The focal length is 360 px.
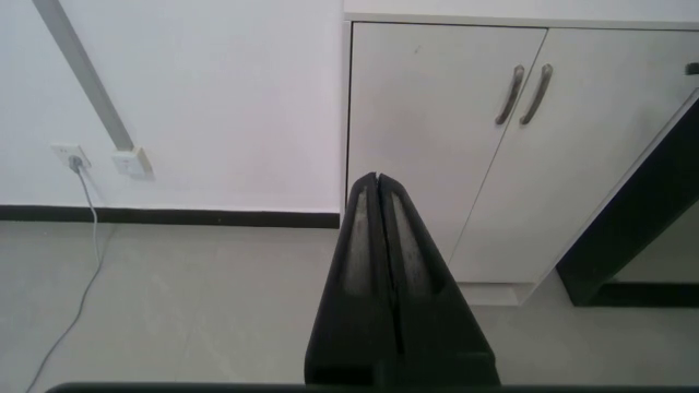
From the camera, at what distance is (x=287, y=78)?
0.859 meters

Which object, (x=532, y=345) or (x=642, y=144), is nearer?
(x=642, y=144)

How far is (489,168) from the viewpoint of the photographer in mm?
671

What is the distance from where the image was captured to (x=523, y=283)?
105.5cm

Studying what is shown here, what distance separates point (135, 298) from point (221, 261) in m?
0.269

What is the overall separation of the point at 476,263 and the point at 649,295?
64.6 cm

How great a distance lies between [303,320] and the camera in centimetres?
105.8

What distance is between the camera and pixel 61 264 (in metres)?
1.164

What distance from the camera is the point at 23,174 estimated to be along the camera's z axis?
1.115 m

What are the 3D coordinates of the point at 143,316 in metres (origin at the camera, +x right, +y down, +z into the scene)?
(-0.608, 0.345, 1.054)

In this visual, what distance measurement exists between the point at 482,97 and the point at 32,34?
974 millimetres

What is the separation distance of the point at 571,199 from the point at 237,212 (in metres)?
0.971

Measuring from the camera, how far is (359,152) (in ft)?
2.034

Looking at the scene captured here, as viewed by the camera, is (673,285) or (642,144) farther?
(673,285)

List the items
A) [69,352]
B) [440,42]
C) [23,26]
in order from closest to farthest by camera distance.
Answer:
1. [440,42]
2. [23,26]
3. [69,352]

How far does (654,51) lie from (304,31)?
2.040 feet

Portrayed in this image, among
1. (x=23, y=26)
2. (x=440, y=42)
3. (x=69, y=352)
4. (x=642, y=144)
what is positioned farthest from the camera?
(x=69, y=352)

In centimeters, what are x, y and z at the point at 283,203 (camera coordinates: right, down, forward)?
(-21.4, 1.0, 119.1)

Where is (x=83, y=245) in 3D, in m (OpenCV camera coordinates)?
(-0.906, 0.154, 1.211)

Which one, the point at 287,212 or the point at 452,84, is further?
the point at 287,212

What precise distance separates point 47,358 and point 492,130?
1.269 metres

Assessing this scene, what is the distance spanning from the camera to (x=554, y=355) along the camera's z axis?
1.022m

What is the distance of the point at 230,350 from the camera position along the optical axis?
993 mm
